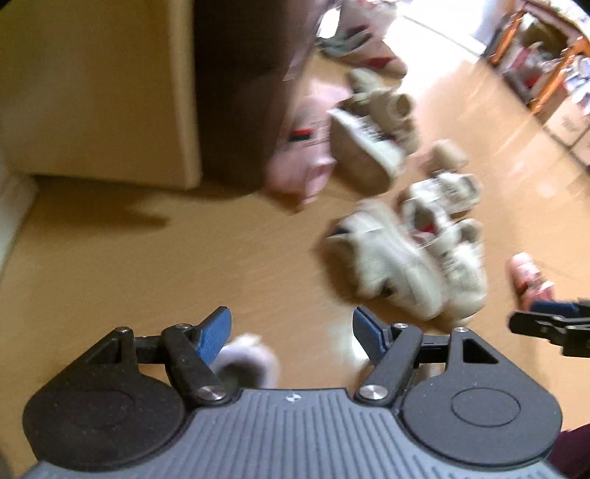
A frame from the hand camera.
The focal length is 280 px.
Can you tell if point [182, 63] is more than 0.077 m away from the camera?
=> yes
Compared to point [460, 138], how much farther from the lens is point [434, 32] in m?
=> 0.772 m
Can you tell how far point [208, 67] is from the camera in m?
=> 0.196 m
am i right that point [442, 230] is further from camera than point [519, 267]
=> no
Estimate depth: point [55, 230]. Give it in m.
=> 0.274 m
